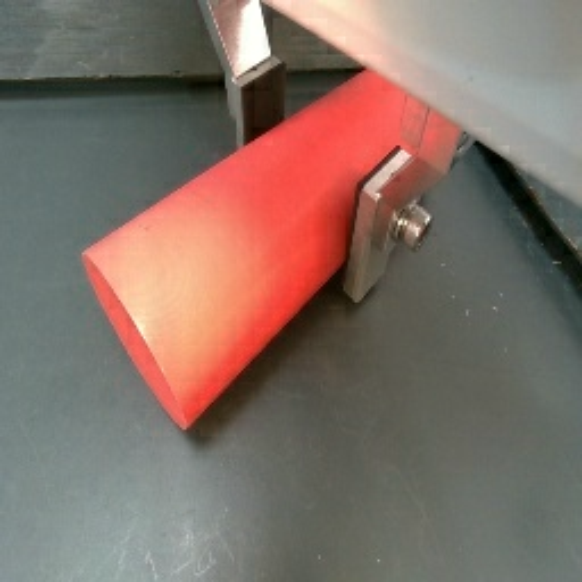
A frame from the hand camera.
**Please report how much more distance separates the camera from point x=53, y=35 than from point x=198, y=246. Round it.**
I'd say 0.08 metres.

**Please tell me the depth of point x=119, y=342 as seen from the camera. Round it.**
Roughly 0.12 metres from the viewpoint.

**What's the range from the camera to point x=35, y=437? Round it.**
Looks like 0.10 metres.

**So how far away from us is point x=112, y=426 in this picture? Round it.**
Point x=112, y=426 sits about 0.11 metres away.

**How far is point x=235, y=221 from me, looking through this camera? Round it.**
I'd say 0.11 metres.

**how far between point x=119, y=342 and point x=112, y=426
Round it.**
Around 0.02 metres.

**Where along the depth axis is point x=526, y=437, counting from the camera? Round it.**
0.12 metres, roughly.

